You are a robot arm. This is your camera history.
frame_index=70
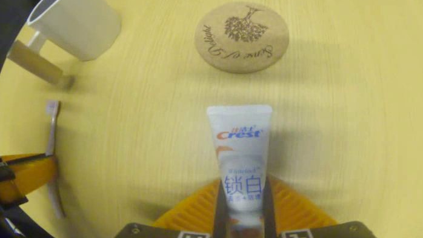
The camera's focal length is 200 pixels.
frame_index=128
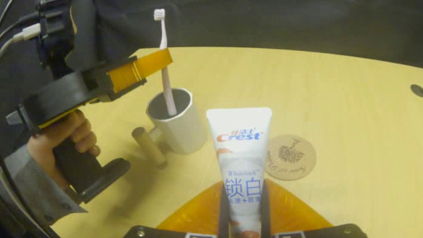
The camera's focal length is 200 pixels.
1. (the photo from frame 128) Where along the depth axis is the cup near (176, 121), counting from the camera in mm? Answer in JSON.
{"value_mm": 265}
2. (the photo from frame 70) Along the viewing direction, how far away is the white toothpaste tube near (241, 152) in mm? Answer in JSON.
{"value_mm": 117}
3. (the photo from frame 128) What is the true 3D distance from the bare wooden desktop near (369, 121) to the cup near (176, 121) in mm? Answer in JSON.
{"value_mm": 354}
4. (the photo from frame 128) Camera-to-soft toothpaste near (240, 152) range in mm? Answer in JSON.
{"value_mm": 119}
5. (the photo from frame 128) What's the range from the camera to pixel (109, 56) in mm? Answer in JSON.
{"value_mm": 815}
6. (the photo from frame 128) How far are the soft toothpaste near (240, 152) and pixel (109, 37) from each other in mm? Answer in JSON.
{"value_mm": 942}
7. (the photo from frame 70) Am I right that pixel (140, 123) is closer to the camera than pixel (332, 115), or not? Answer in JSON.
{"value": false}
